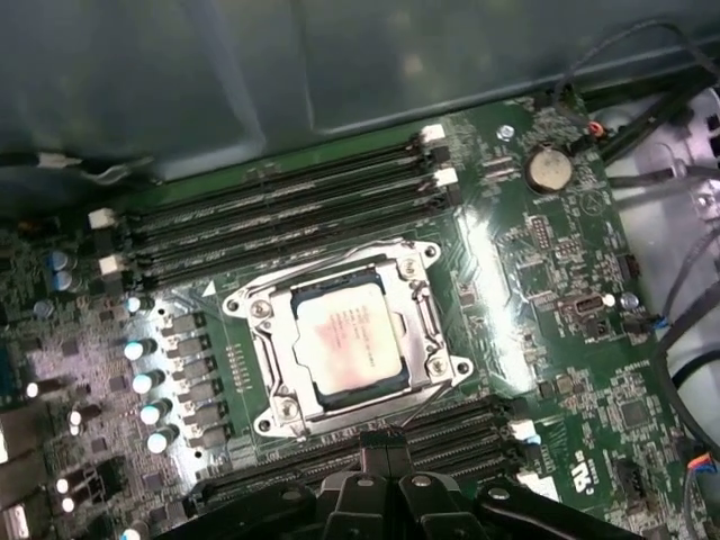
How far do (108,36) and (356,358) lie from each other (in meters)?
0.143

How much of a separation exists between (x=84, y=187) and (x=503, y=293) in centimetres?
19.1

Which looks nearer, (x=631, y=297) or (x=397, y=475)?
(x=397, y=475)

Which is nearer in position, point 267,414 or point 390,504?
point 390,504

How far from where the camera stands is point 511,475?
197 mm

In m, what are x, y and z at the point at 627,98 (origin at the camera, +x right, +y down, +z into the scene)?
(0.144, -0.094, 0.236)

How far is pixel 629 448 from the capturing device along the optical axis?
0.209 m

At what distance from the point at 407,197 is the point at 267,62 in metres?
0.092

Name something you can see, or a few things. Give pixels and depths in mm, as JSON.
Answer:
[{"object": "motherboard", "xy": [540, 282], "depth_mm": 212}, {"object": "socket", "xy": [261, 339], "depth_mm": 199}]

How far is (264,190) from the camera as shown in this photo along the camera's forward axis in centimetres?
20.4

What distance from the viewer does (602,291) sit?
21.3 centimetres

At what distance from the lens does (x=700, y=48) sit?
0.215 m

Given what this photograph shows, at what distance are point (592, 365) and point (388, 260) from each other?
0.110 metres

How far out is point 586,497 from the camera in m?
0.206

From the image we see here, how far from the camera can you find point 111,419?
19.7 centimetres

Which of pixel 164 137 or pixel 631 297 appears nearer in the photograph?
pixel 164 137

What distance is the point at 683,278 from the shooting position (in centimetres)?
17.3

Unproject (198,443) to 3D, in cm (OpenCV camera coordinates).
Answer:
(-7.1, 7.5, 19.7)
